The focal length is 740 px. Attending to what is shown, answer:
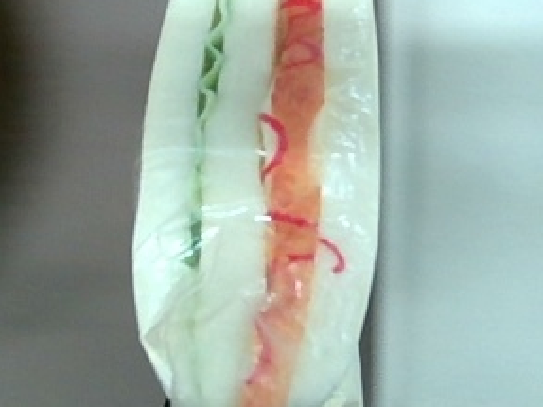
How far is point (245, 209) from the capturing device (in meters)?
0.132

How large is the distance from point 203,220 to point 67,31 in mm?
201

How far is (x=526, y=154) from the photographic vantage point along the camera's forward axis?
0.309m

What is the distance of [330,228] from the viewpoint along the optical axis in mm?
133

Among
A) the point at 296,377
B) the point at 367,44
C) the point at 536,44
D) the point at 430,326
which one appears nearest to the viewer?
the point at 296,377

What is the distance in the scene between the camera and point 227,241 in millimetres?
132

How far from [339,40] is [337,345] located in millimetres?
60

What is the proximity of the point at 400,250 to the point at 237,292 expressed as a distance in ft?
0.689

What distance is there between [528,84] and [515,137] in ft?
0.076

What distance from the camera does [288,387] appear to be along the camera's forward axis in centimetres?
12.6

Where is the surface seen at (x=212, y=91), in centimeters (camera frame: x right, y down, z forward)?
(-1.1, -2.2, 14.3)

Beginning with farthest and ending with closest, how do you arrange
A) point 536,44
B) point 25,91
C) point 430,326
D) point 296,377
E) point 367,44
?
point 430,326 → point 25,91 → point 536,44 → point 367,44 → point 296,377

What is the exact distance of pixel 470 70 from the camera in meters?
0.298

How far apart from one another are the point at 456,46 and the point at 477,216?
7.7cm

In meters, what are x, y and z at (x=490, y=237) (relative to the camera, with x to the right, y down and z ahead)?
(0.098, 0.015, 0.325)

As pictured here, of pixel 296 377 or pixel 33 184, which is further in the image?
pixel 33 184

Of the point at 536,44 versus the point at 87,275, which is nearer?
the point at 536,44

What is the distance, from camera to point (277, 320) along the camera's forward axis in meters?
0.128

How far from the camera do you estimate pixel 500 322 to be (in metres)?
0.340

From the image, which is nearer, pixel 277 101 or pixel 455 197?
pixel 277 101

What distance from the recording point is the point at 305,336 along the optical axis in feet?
0.423

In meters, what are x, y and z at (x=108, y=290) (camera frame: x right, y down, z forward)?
(-0.075, 0.040, 0.349)

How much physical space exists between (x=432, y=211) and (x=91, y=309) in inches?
6.49
